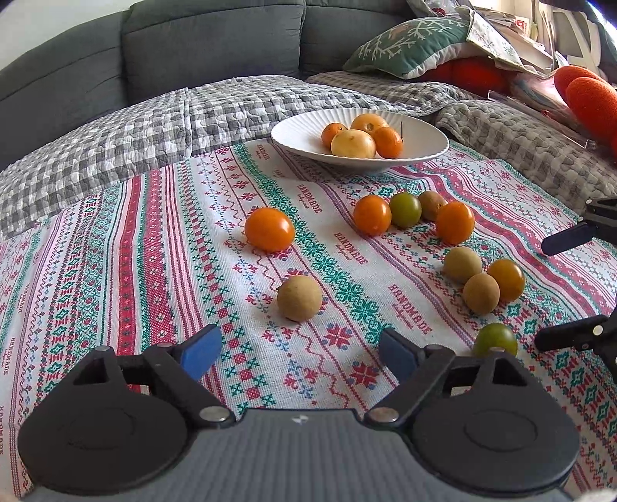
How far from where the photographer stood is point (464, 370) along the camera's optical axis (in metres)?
0.08

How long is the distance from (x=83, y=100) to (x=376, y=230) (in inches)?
37.17

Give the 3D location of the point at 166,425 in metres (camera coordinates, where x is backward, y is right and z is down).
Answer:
(-0.053, -0.031, 0.037)

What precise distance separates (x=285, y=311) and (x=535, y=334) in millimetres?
168

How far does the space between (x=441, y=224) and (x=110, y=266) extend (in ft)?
0.92

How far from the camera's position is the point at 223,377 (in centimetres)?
13.8

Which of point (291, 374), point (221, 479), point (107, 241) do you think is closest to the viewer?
point (221, 479)

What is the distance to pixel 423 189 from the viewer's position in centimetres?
26.8

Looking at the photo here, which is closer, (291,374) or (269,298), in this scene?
(291,374)

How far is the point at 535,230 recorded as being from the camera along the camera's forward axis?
8.39 inches

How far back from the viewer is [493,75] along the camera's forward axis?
0.45 m

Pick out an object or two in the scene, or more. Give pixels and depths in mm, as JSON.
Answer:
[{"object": "orange tomato", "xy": [269, 229], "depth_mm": 205}, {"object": "patterned cloth", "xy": [173, 239], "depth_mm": 227}, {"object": "grey sofa", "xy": [192, 42], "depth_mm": 625}, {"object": "white plate", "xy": [420, 133], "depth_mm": 327}, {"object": "tan fruit", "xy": [299, 297], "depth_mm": 159}, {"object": "checked quilt", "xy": [154, 123], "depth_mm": 348}]

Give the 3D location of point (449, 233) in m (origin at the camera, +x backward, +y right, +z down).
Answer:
(-0.207, 0.119, -0.024)

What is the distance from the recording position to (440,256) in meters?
0.20

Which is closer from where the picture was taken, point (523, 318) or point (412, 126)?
point (523, 318)

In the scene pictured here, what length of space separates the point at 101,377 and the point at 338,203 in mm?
225

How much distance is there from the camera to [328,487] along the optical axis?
0.04 m

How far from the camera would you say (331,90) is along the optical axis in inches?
17.56
